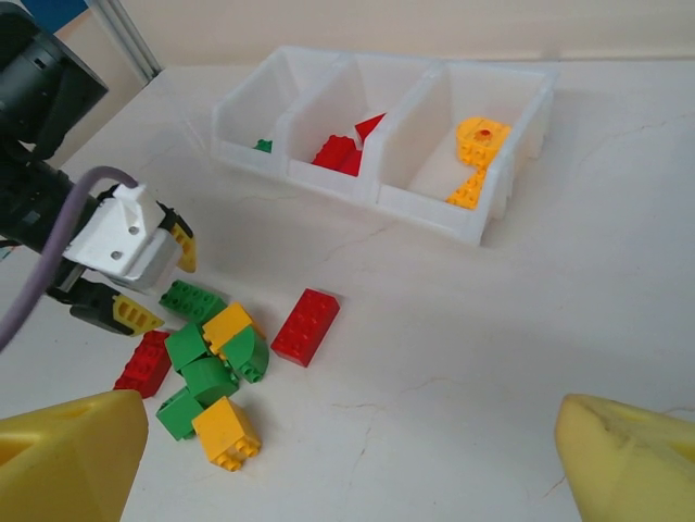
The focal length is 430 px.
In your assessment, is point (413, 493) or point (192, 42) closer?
point (413, 493)

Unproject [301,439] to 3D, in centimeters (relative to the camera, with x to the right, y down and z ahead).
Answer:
(-3.4, 13.8, 32.9)

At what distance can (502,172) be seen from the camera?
34.3 centimetres

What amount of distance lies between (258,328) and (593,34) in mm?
531

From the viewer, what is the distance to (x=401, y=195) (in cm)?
39.6

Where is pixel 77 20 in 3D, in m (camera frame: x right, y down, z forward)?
(-0.484, -0.435, 0.763)

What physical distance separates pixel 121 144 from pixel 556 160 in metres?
0.648

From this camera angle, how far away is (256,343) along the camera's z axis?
1.183 ft

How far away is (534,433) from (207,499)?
24.4cm

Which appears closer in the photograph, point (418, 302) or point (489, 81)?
point (418, 302)

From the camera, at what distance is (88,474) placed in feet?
0.247

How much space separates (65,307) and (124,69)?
58.1cm

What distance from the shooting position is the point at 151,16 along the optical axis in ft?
2.577

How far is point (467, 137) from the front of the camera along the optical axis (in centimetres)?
43.5

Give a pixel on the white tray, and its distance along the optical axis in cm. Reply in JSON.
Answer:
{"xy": [434, 207], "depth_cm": 37.9}

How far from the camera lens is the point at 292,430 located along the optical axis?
33.6 centimetres

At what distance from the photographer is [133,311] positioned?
0.342 meters

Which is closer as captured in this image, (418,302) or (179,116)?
(418,302)
